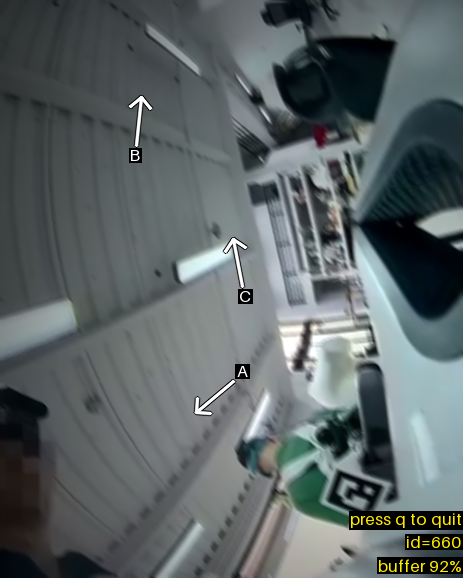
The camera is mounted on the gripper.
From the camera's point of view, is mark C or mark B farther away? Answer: mark C
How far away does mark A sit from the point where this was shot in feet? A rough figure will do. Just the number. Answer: 8
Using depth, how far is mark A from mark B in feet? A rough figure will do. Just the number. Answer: 12
